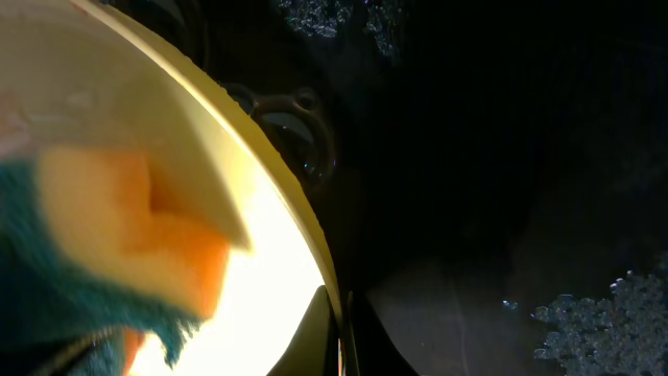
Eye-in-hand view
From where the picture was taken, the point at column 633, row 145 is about 6.9 cm away.
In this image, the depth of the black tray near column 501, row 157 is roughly 7.7 cm.
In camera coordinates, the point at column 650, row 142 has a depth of 6.8 cm.
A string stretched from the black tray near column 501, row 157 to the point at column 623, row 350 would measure 6.8 cm.
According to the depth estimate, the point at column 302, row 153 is 9.2 cm from the camera.
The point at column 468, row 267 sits 9.2 cm from the camera.
